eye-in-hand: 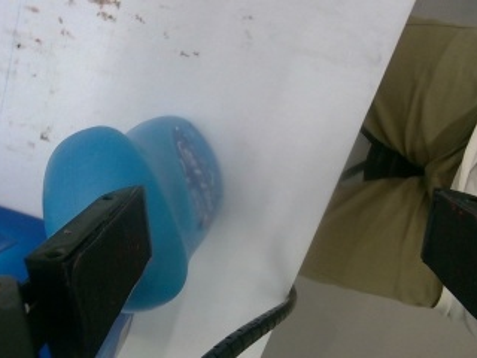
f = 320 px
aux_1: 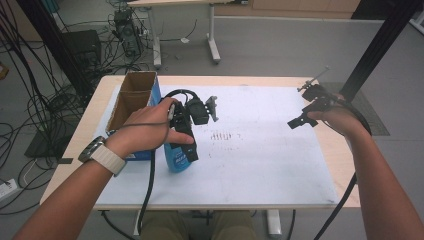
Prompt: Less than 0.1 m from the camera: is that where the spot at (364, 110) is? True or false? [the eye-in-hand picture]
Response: false

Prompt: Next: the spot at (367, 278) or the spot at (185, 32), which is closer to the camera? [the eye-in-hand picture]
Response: the spot at (185, 32)

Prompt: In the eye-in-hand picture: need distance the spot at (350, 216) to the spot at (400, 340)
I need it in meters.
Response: 0.894 m

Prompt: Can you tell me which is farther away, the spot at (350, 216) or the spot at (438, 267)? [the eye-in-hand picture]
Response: the spot at (350, 216)

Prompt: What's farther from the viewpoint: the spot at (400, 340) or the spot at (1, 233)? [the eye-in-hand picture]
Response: the spot at (400, 340)

